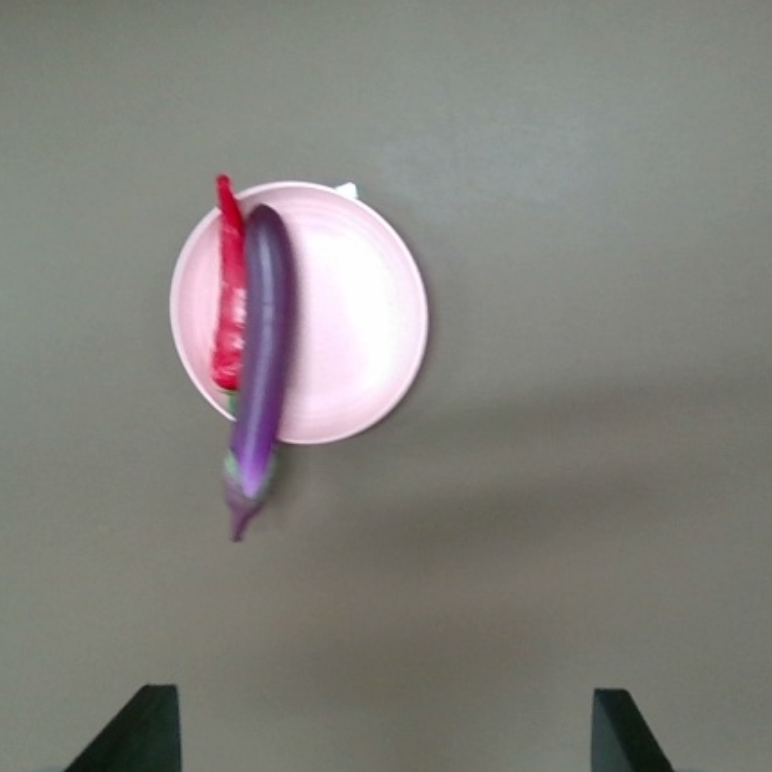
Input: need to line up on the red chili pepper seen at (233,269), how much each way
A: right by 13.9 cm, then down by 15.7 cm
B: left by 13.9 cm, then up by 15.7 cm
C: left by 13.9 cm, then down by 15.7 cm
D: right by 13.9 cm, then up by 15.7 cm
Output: B
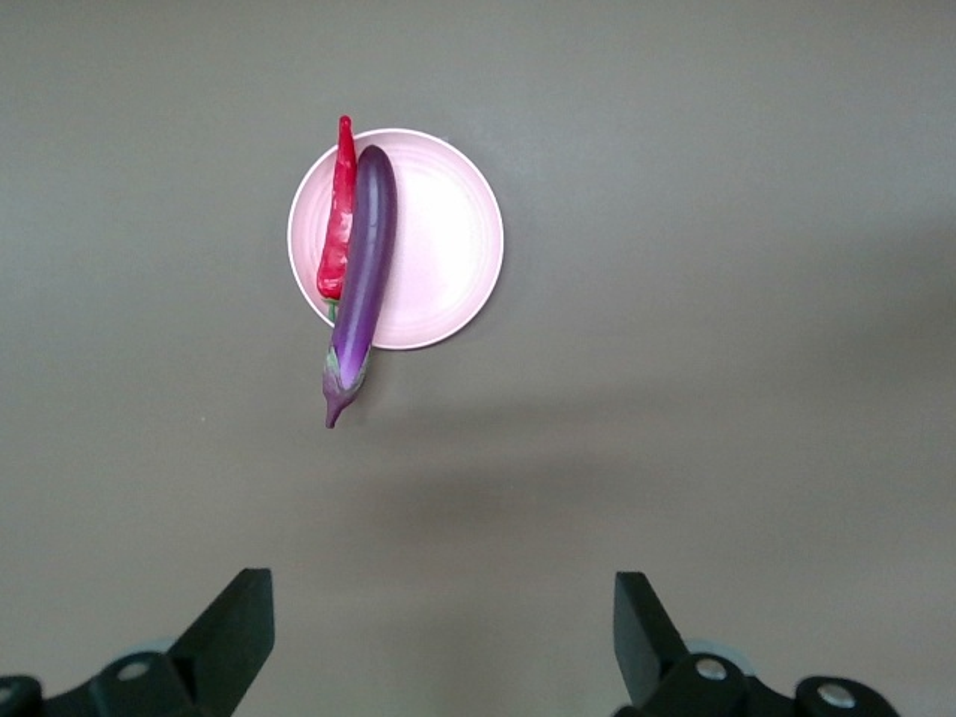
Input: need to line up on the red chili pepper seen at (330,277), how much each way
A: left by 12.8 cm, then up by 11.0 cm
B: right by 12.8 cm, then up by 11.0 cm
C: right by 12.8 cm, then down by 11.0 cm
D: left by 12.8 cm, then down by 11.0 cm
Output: A
